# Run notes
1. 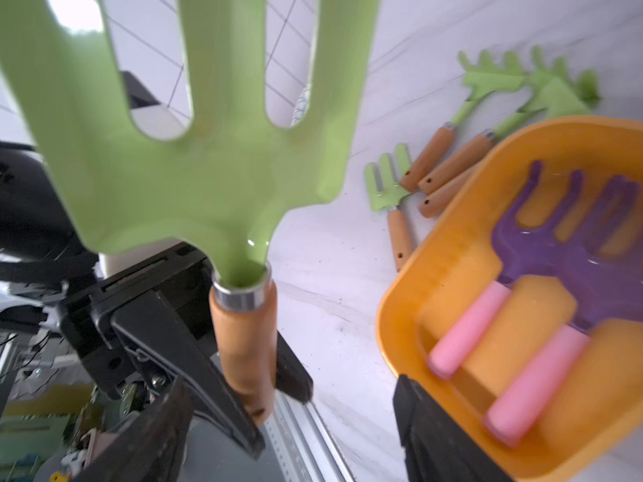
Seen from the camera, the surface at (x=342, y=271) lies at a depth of 44 cm.
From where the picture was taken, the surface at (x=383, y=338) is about 29 cm away.
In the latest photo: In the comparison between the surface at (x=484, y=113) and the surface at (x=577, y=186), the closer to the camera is the surface at (x=577, y=186).
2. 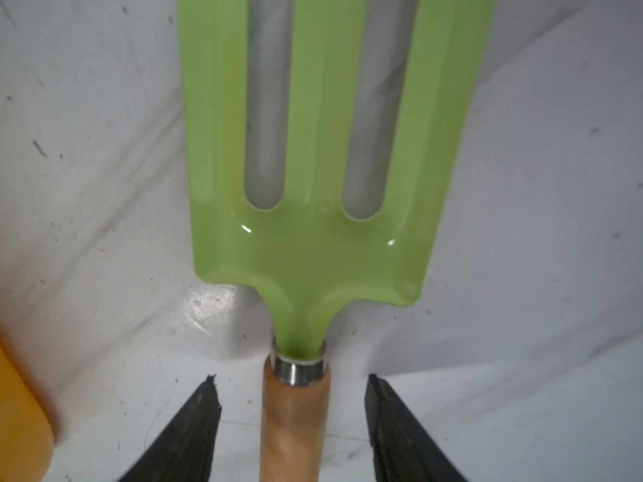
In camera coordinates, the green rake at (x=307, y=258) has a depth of 7 cm.
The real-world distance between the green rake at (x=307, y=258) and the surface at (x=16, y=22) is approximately 10 cm.
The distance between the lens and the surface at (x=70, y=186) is 8 cm.
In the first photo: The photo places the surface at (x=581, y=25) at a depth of 30 cm.
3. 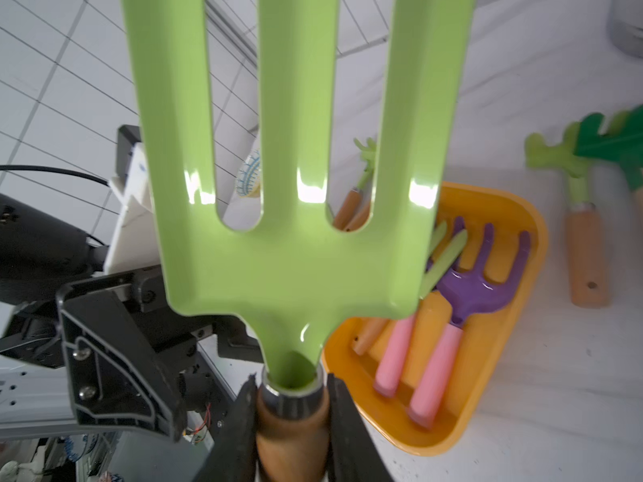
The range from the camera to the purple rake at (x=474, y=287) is 31 cm.
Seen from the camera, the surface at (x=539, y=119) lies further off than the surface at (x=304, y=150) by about 28 cm.
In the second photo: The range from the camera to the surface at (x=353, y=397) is 11 cm.
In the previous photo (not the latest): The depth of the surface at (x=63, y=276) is 9 cm.
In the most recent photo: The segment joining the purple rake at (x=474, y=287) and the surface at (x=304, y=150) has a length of 31 cm.
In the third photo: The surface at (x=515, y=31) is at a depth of 40 cm.
